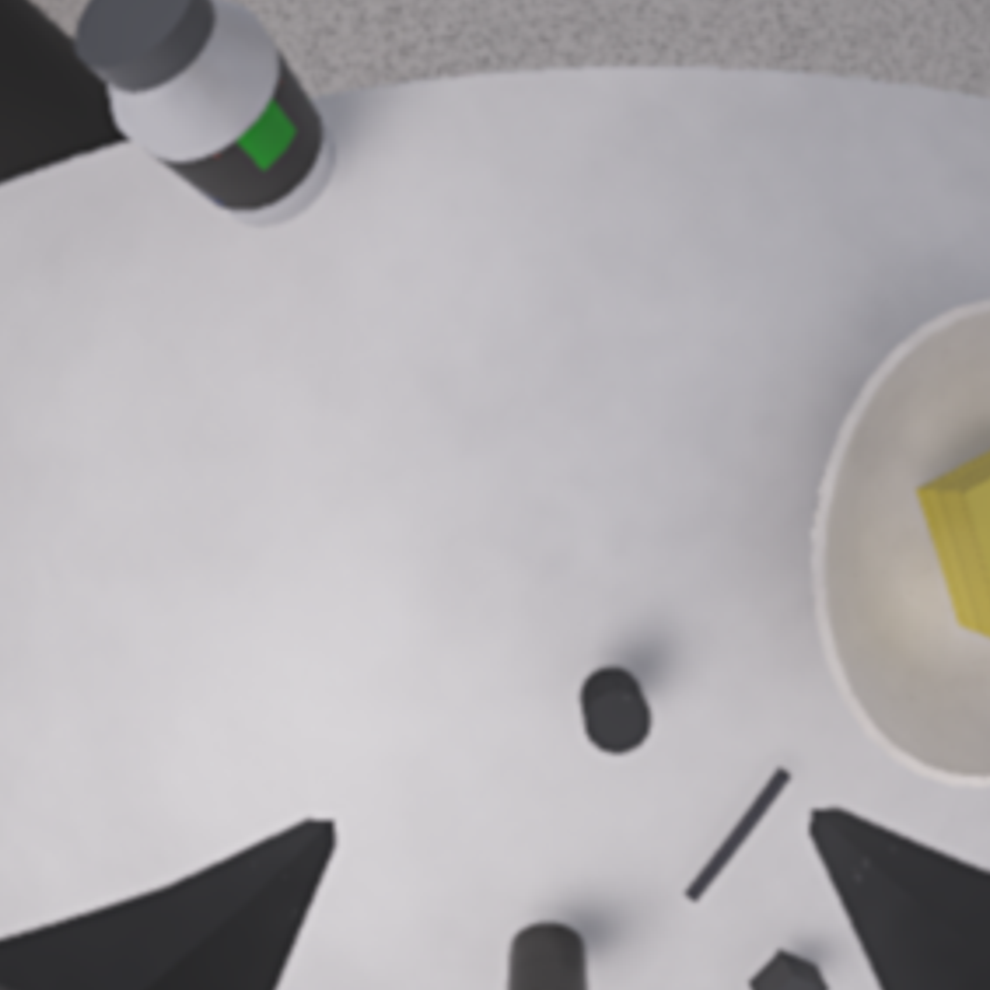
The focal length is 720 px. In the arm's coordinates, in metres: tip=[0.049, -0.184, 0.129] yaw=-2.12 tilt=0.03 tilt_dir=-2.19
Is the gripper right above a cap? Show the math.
Cap: pixel (613, 711)
Going straight down, the gripper lands at: (560, 689)
Offset right in the image ≈ 0.013 m
Offset up in the image ≈ 0.001 m
Image right, in the arm's axes = (cos(yaw), sin(yaw)) = (cos(-2.12), sin(-2.12)) = (-0.522, -0.853)
Image up, in the arm's axes = (-sin(yaw), cos(yaw)) = (0.853, -0.522)
Move = offset right × image right + offset up × image up = 0.013 × (-0.522, -0.853) + 0.001 × (0.853, -0.522) = (-0.006, -0.012) m
Goal = tip + move = (0.049, -0.184) + (-0.006, -0.012) = (0.043, -0.196) m
Length of the move = √((-0.006)² + (-0.012)²) = 0.013 m
Lined up (within 0.02 m)? 0.013 < 0.02, so yes
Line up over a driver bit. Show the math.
Driver bit: pixel (739, 834)
Going straight down, the gripper lands at: (560, 689)
Offset right in the image ≈ 0.057 m
Offset up in the image ≈ -0.052 m
Image right, in the arm's axes = (cos(yaw), sin(yaw)) = (cos(-2.12), sin(-2.12)) = (-0.522, -0.853)
Image up, in the arm's axes = (-sin(yaw), cos(yaw)) = (0.853, -0.522)
Move = offset right × image right + offset up × image up = 0.057 × (-0.522, -0.853) + (-0.052) × (0.853, -0.522) = (-0.074, -0.021) m
Goal = tip + move = (0.049, -0.184) + (-0.074, -0.021) = (-0.025, -0.205) m
Length of the move = √((-0.074)² + (-0.021)²) = 0.077 m
Lined up before the move (within 0.02 m)? 0.077 ≥ 0.02, so no
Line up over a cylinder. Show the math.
Cylinder: pixel (547, 988)
Going straight down, the gripper lands at: (560, 689)
Offset right in the image ≈ -0.007 m
Offset up in the image ≈ -0.085 m
Image right, in the arm's axes = (cos(yaw), sin(yaw)) = (cos(-2.12), sin(-2.12)) = (-0.522, -0.853)
Image up, in the arm's axes = (-sin(yaw), cos(yaw)) = (0.853, -0.522)
Move = offset right × image right + offset up × image up = -0.007 × (-0.522, -0.853) + (-0.085) × (0.853, -0.522) = (-0.069, 0.050) m
Goal = tip + move = (0.049, -0.184) + (-0.069, 0.050) = (-0.020, -0.134) m
Length of the move = √((-0.069)² + 0.050²) = 0.085 m
Lined up before the move (within 0.02 m)? 0.085 ≥ 0.02, so no
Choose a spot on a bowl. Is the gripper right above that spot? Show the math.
Bowl: pixel (897, 575)
Going straight down, the gripper lands at: (560, 689)
Offset right in the image ≈ 0.107 m
Offset up in the image ≈ 0.032 m
Image right, in the arm's axes = (cos(yaw), sin(yaw)) = (cos(-2.12), sin(-2.12)) = (-0.522, -0.853)
Image up, in the arm's axes = (-sin(yaw), cos(yaw)) = (0.853, -0.522)
Move = offset right × image right + offset up × image up = 0.107 × (-0.522, -0.853) + 0.032 × (0.853, -0.522) = (-0.029, -0.108) m
Goal = tip + move = (0.049, -0.184) + (-0.029, -0.108) = (0.020, -0.292) m
Length of the move = √((-0.029)² + (-0.108)²) = 0.112 m
Lined up (within 0.02 m)? 0.112 ≥ 0.02, so no
